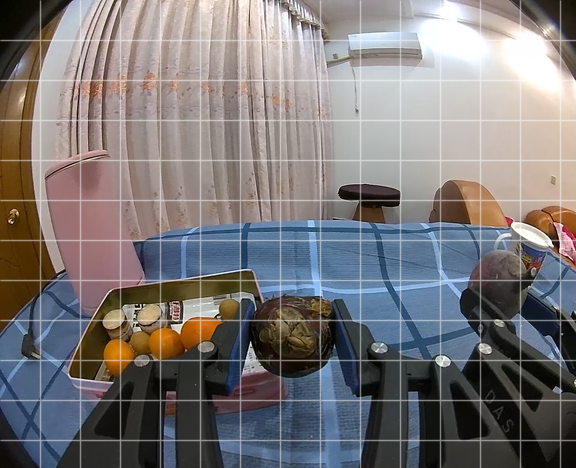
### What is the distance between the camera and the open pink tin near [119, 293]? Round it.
about 0.2 m

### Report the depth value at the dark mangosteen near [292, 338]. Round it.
about 0.1 m

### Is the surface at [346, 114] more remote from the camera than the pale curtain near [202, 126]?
yes

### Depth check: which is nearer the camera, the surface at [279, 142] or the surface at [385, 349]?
the surface at [385, 349]

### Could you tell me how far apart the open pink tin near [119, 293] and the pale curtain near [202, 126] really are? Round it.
about 1.1 m

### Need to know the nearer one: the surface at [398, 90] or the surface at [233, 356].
the surface at [233, 356]

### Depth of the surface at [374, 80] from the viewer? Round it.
about 1.8 m

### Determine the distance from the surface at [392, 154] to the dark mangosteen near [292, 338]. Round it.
about 2.5 m

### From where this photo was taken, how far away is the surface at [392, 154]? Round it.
about 2.1 m

